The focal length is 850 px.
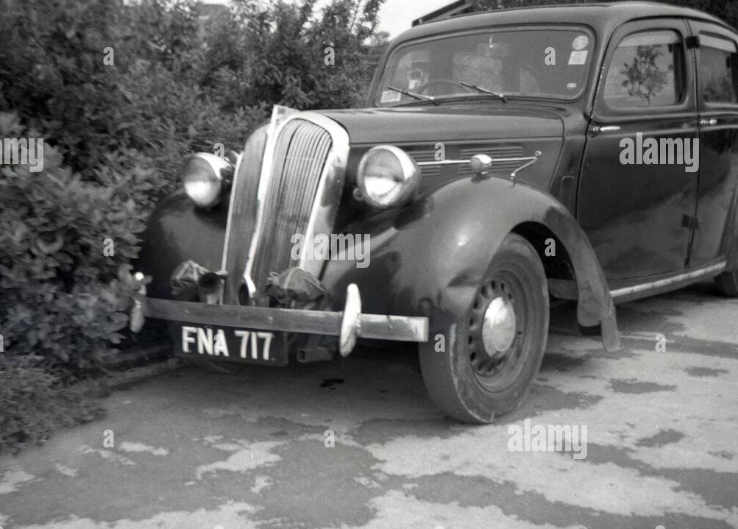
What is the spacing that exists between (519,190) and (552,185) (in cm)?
67

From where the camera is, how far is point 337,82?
275 inches

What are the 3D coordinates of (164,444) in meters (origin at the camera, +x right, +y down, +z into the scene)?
(-0.82, 0.72, 3.35)

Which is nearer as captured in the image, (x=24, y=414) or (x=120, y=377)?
(x=24, y=414)

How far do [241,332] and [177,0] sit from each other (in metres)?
3.33

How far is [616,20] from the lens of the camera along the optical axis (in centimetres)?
468

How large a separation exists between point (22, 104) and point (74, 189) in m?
0.73

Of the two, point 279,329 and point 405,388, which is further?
point 405,388

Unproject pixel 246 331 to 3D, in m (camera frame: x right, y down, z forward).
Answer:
(-0.49, 0.27, 3.38)

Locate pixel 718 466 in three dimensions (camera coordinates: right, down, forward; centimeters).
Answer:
(129, 75, 319)

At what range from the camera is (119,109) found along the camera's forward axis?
171 inches

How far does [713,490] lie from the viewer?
2967mm

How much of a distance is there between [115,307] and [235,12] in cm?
397

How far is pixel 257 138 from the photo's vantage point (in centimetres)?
374

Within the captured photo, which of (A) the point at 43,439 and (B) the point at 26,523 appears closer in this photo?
(B) the point at 26,523

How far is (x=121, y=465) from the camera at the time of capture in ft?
10.2

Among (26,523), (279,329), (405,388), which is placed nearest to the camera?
(26,523)

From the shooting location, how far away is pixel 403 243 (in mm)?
3374

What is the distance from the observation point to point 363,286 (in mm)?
3349

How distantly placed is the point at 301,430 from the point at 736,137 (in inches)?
149

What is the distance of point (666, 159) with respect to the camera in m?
4.94

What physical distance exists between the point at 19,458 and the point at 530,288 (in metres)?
2.25

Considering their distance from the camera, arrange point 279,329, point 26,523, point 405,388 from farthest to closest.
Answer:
point 405,388
point 279,329
point 26,523
